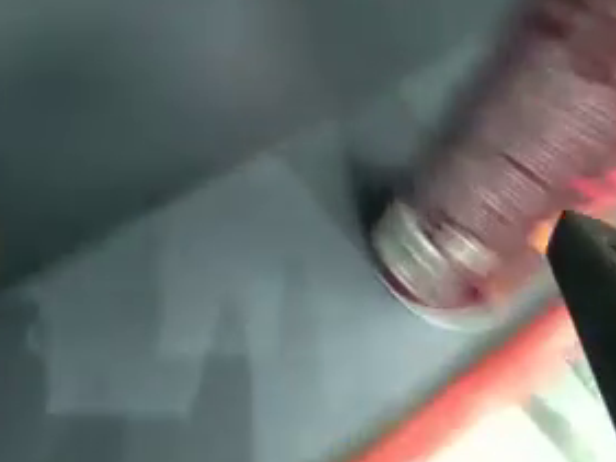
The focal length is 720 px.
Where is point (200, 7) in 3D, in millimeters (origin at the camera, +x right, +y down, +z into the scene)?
(-51, -104, 339)

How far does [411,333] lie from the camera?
11.60 inches

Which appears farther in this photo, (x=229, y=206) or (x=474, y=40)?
(x=474, y=40)

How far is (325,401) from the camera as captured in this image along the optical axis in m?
0.273

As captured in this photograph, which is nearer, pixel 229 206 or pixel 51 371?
pixel 51 371

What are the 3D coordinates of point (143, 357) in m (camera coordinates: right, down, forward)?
(-0.062, 0.048, 0.263)

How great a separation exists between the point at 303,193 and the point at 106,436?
0.130 metres

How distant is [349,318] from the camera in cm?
29.1

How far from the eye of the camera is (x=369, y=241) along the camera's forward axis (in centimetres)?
30.8

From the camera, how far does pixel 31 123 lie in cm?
29.3

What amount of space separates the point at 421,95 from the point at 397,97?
0.012 metres

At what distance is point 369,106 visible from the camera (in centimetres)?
33.6

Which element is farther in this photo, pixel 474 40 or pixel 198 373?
pixel 474 40

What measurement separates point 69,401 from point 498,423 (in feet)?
0.554

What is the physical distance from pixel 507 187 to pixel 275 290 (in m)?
0.099

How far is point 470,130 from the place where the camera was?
240 millimetres

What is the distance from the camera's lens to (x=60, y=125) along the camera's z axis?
0.972 ft
